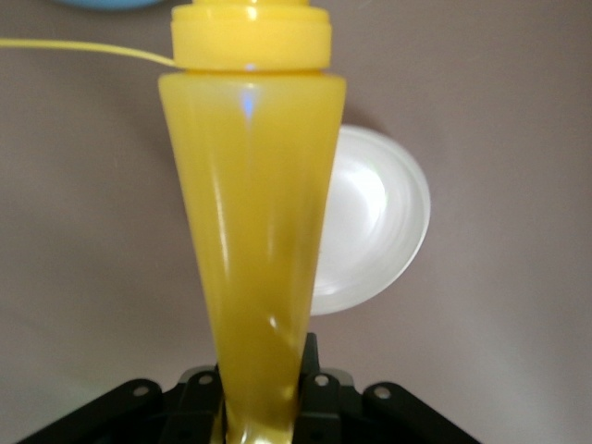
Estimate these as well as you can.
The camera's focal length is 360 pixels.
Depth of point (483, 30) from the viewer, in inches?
approximately 10.5 in
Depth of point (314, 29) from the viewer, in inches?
approximately 2.7 in
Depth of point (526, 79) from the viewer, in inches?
approximately 11.8 in
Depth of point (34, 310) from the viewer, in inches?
approximately 13.4 in
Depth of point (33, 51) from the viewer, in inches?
approximately 8.6 in
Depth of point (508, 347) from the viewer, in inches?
approximately 23.3 in
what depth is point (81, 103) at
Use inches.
approximately 9.5 in
